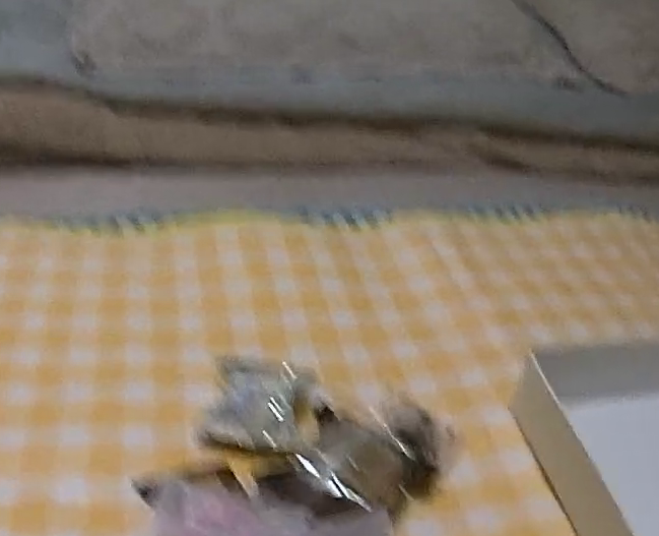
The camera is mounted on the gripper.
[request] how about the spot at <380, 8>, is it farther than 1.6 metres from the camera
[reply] no
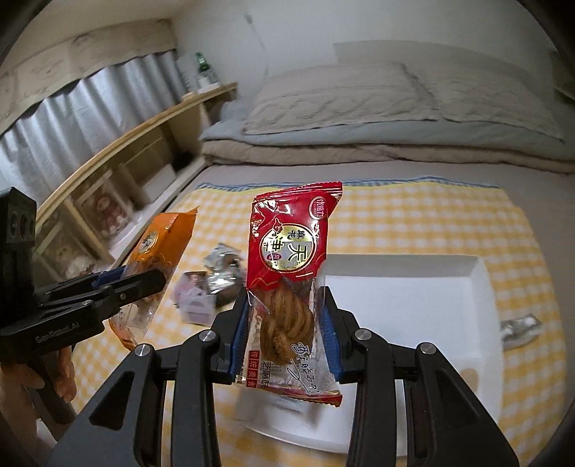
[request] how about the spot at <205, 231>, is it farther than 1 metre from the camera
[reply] no
